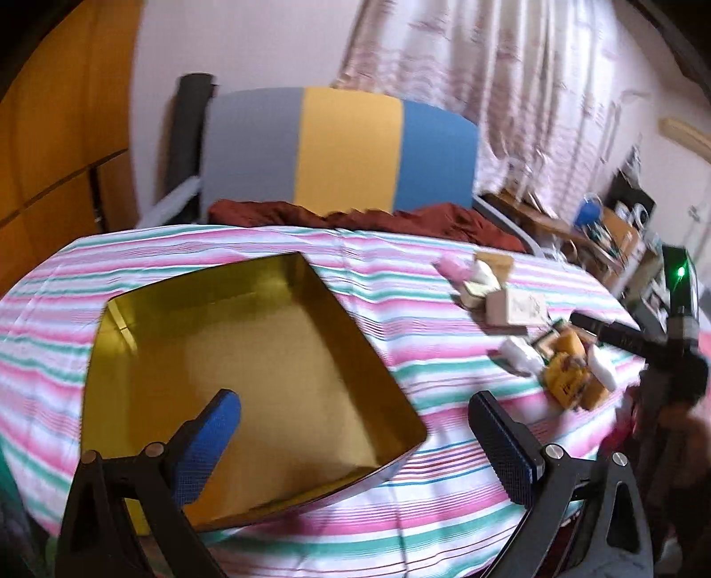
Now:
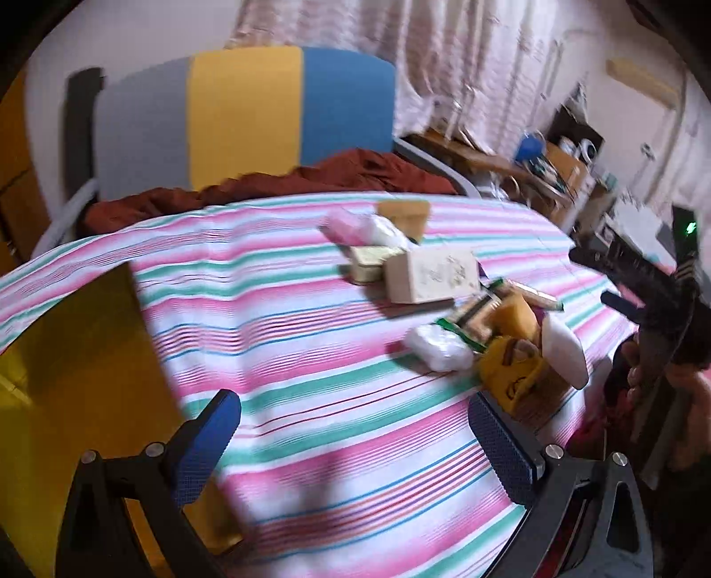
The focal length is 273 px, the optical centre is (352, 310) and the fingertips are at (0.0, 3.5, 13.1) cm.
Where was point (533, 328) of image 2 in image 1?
[582, 352]
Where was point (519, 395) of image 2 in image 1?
[572, 393]
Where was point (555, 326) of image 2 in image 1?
[597, 354]
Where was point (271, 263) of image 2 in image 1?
[403, 283]
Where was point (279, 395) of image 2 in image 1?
[420, 369]
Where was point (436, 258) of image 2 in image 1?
[523, 296]
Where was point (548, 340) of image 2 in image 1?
[592, 362]
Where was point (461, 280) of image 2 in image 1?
[536, 314]
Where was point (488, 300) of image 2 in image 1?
[551, 333]
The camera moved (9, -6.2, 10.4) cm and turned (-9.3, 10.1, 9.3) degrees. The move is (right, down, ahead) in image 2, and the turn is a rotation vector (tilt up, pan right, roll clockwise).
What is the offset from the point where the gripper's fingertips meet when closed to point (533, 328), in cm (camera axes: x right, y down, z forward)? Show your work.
Match in image 1: (582, 352)
Lens distortion: large, but it mostly cancels out here
With the camera's turn undone = (582, 352) rotated by (9.3, -10.1, -9.3) degrees = (509, 276)
Disparity in y = 276 - 328 = -52 px
Pixels from centre = 276 - 310 = -34 px
Depth = (focal length * move down - pixels from centre * move ahead) / disparity = (273 * (-6.2) - (-34) * 10.4) / (-52) = (-1692.6 - (-353.6)) / (-52) = -1339 / (-52) = 25.8 cm
Right of the camera ~ 20.3 cm
Down from the camera ~ 2.1 cm
Offset = (right, down, depth) - fingertips = (20.3, 2.1, 25.8) - (0.0, 3.5, 13.1) = (20.3, -1.4, 12.7) cm
Between the fingers? no
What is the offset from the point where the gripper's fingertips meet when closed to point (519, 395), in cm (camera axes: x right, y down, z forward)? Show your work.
Match in image 1: (572, 393)
Lens distortion: large, but it mostly cancels out here
With the camera's turn undone = (572, 393) rotated by (9.3, -10.1, -9.3) degrees = (503, 312)
Disparity in y = 312 - 395 = -83 px
Pixels from centre = 312 - 310 = 2 px
Depth = (focal length * move down - pixels from centre * move ahead) / disparity = (273 * (-6.2) - 2 * 10.4) / (-83) = (-1692.6 - 20.8) / (-83) = -1713.4 / (-83) = 20.6 cm
Right of the camera ~ 15.2 cm
Down from the camera ~ 7.8 cm
Offset = (right, down, depth) - fingertips = (15.2, 7.8, 20.6) - (0.0, 3.5, 13.1) = (15.2, 4.3, 7.5) cm
Between the fingers? no
